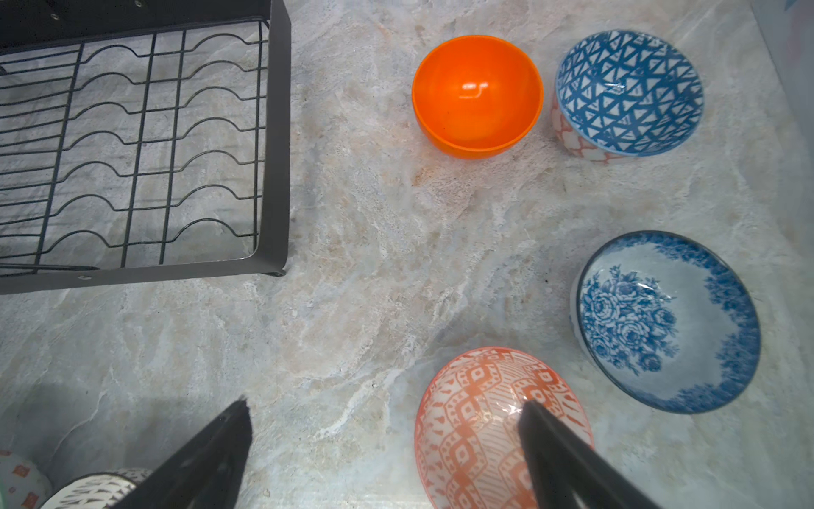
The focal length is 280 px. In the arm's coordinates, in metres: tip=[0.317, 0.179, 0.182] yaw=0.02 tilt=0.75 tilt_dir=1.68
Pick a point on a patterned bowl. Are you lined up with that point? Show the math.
Patterned bowl: at (471, 419)
Where the gripper would land if it went straight down: (397, 370)
Error right in the image ≈ 0.061 m
Error up in the image ≈ -0.034 m
Image right, in the arm's axes = (cos(yaw), sin(yaw)) = (cos(0.02), sin(0.02)) = (1.000, 0.020)
Image up, in the arm's axes = (-sin(yaw), cos(yaw)) = (-0.020, 1.000)
Move = error right × image right + error up × image up = 0.061 × (1.000, 0.020) + (-0.034) × (-0.020, 1.000) = (0.062, -0.033) m
Target = tip + move = (0.317, 0.179) + (0.062, -0.033) = (0.379, 0.146) m
Distance to move = √(0.062² + (-0.033)²) = 0.070 m
Lined up (within 0.02 m)? 0.070 ≥ 0.02, so no
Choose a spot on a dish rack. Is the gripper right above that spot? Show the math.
Dish rack: at (278, 145)
Where the gripper would land if it went straight down: (397, 370)
Error right in the image ≈ -0.101 m
Error up in the image ≈ 0.182 m
Image right, in the arm's axes = (cos(yaw), sin(yaw)) = (cos(0.02), sin(0.02)) = (1.000, 0.020)
Image up, in the arm's axes = (-sin(yaw), cos(yaw)) = (-0.020, 1.000)
Move = error right × image right + error up × image up = -0.101 × (1.000, 0.020) + 0.182 × (-0.020, 1.000) = (-0.105, 0.180) m
Target = tip + move = (0.317, 0.179) + (-0.105, 0.180) = (0.212, 0.359) m
Distance to move = √((-0.105)² + 0.180²) = 0.208 m
Lined up (within 0.02 m)? 0.208 ≥ 0.02, so no
